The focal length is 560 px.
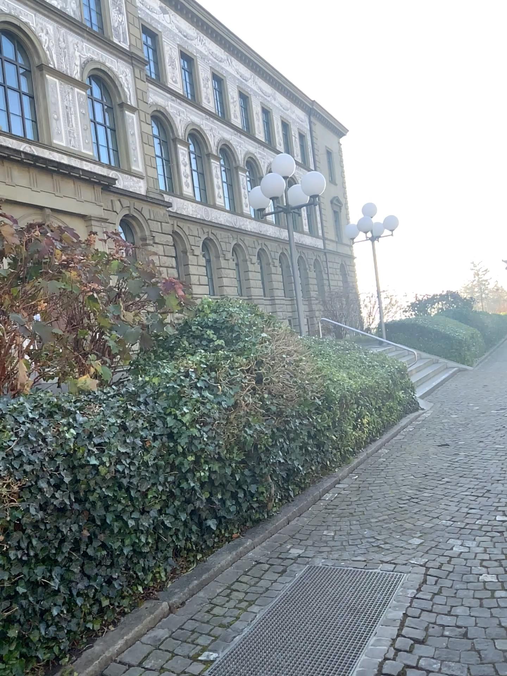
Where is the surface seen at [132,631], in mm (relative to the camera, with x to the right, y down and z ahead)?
(-640, 1598, 2980)

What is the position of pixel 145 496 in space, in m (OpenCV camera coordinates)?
(-0.65, 1.01, 3.42)

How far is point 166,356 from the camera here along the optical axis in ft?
15.0

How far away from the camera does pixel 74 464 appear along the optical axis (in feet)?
10.0

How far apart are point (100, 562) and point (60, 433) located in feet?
2.45

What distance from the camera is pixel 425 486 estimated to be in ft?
16.2

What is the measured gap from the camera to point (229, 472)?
442 centimetres

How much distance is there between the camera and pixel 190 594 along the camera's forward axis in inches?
132

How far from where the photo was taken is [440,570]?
3.40 meters

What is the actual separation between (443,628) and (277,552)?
1.40 metres

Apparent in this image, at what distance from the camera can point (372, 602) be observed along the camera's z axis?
10.1 feet

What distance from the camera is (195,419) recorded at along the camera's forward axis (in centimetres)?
416

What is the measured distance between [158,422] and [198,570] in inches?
38.9

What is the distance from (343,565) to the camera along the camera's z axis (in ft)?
11.9

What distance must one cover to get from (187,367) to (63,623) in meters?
1.92

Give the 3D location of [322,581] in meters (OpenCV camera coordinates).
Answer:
(0.43, 1.53, 3.42)
